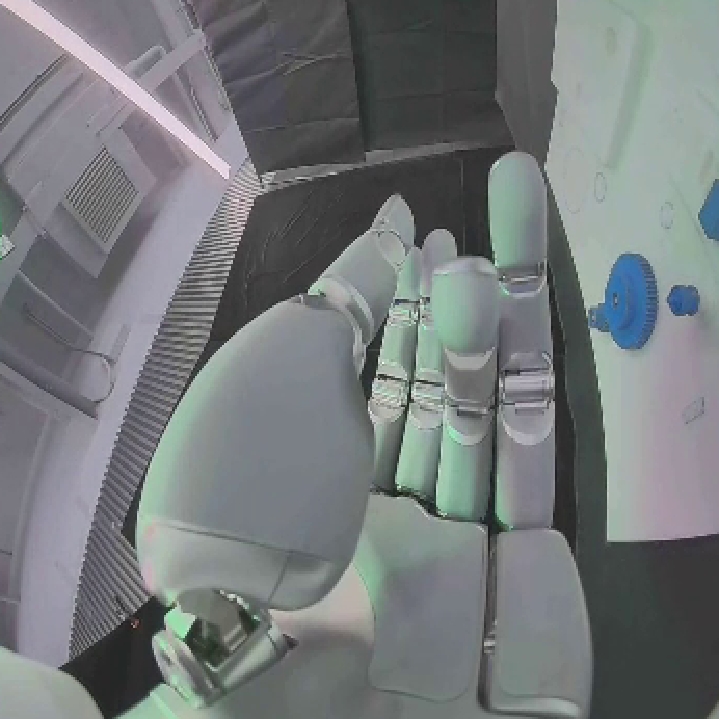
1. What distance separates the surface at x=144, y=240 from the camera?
70.0 in
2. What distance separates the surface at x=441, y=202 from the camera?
39.1 in
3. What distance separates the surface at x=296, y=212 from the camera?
48.8 in
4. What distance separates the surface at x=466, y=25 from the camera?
29.5 in
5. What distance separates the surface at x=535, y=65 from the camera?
11.3 in
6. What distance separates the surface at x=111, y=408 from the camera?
49.7 in
